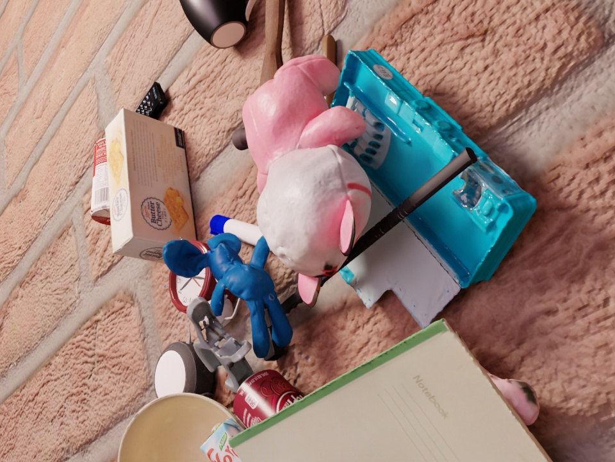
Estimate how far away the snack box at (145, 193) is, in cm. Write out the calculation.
Endpoints: (141, 114), (155, 260)
True span ≈ 20.5 cm
Span in the image = sqrt((155 - 141)^2 + (260 - 114)^2) = 147 px
Focal length ≈ 590 px
Depth = focal length * true span / span in the image = 590 * 20.5 / 147 = 82.3 cm
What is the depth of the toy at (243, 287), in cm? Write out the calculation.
Endpoints: (179, 239), (285, 347)
True span ≈ 15.9 cm
Span in the image = sqrt((285 - 179)^2 + (347 - 239)^2) = 151 px
Depth = focal length * true span / span in the image = 590 * 15.9 / 151 = 62.1 cm
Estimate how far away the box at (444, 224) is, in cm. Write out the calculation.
Endpoints: (345, 56), (522, 231)
True span ≈ 22.8 cm
Span in the image = sqrt((522 - 345)^2 + (231 - 56)^2) = 249 px
Depth = focal length * true span / span in the image = 590 * 22.8 / 249 = 54.0 cm
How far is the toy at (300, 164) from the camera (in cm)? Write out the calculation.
Endpoints: (281, 66), (313, 305)
True span ≈ 21.7 cm
Span in the image = sqrt((313 - 281)^2 + (305 - 66)^2) = 241 px
Depth = focal length * true span / span in the image = 590 * 21.7 / 241 = 53.1 cm
